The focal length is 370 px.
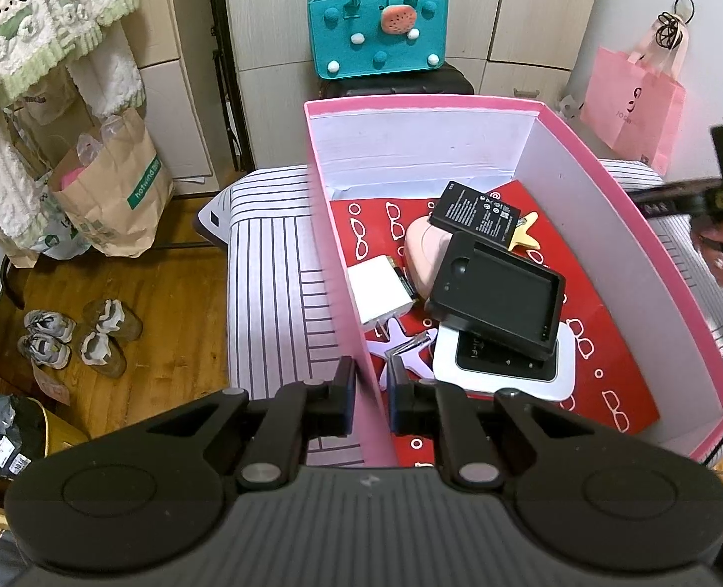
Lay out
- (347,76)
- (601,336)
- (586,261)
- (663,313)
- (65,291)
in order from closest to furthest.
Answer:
(663,313), (601,336), (586,261), (347,76), (65,291)

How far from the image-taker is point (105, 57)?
647 millimetres

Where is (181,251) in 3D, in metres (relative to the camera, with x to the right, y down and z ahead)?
(-0.604, -0.136, 1.135)

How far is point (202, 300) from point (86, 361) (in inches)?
16.31

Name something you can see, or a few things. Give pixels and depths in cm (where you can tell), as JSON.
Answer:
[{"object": "pink box", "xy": [342, 280]}, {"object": "black tray-like cover", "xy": [500, 295], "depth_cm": 23.2}, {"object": "white pocket router", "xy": [506, 375], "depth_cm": 22.3}, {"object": "white charger", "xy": [380, 290], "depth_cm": 25.5}, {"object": "black battery", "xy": [474, 210], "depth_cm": 27.6}]

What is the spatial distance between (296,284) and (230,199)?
0.153 metres

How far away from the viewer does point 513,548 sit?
42 millimetres

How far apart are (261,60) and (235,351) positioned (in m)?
0.848

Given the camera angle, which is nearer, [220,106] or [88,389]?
[88,389]

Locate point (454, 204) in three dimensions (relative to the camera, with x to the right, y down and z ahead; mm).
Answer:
(72, -69, 278)

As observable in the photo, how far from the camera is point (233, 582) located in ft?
0.120

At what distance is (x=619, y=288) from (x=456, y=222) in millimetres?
137

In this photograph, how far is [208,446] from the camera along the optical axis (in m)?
0.065

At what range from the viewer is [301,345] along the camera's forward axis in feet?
0.831

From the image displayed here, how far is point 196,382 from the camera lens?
2.993ft

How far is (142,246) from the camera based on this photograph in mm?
900

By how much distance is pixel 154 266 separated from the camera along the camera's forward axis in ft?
3.609

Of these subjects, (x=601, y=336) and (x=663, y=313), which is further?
(x=601, y=336)
